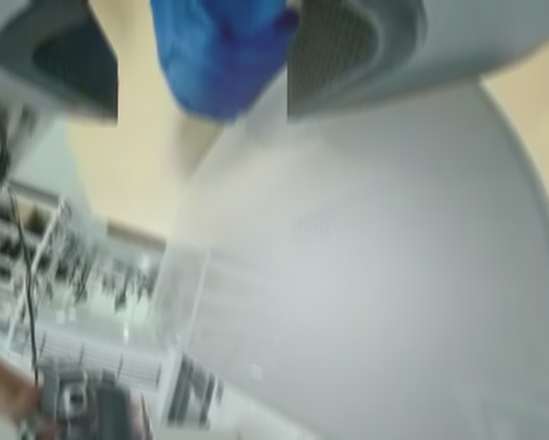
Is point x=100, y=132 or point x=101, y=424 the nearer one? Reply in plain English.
Point x=101, y=424 is closer.
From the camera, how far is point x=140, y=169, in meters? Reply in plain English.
The camera is 0.384 m from point x=140, y=169.
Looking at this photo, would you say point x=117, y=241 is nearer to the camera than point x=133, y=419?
nope
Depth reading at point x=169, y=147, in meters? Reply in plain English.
I'd estimate 0.333 m.
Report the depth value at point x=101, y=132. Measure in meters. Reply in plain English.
Around 0.291 m.
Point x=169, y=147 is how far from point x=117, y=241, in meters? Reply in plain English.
Approximately 3.257 m.
